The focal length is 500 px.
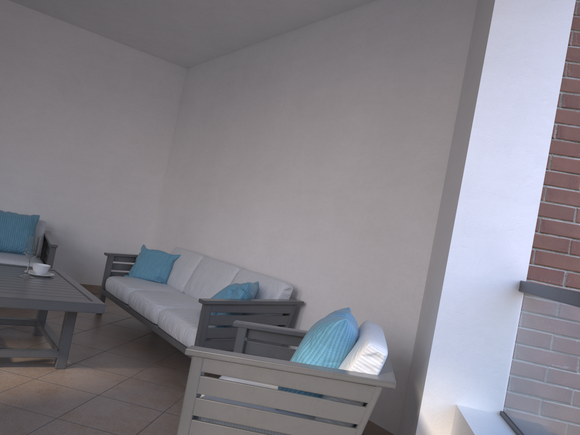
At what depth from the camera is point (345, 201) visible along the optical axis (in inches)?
139

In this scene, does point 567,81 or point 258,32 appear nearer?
point 567,81

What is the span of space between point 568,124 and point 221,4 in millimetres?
3017

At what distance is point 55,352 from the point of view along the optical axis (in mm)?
3139

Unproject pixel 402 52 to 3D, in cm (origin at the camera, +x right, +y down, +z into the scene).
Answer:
(75, -110, 335)

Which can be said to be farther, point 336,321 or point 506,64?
point 506,64

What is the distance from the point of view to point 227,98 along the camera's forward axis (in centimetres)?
526

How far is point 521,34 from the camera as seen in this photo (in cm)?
232

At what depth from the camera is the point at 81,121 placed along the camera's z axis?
18.4 feet

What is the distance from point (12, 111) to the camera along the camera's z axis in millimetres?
5206

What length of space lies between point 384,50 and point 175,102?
11.3 feet

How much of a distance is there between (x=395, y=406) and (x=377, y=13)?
8.74ft

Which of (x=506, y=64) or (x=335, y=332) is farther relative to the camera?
(x=506, y=64)

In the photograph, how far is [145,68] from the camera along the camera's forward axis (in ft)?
19.6

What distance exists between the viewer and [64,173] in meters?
5.55

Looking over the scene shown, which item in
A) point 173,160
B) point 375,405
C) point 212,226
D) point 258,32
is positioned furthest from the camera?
point 173,160

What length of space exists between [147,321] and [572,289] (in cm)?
291

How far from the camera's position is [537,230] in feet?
7.42

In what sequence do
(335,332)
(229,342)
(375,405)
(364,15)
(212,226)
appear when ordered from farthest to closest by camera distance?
(212,226) > (364,15) > (229,342) > (375,405) > (335,332)

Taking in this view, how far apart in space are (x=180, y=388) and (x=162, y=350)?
2.83 ft

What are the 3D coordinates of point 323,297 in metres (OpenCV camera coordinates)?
(0.23, 0.57, 3.55)

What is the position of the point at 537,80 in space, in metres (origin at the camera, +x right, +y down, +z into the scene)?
(1.13, -0.63, 2.30)

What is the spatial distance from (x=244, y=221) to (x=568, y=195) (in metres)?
2.84
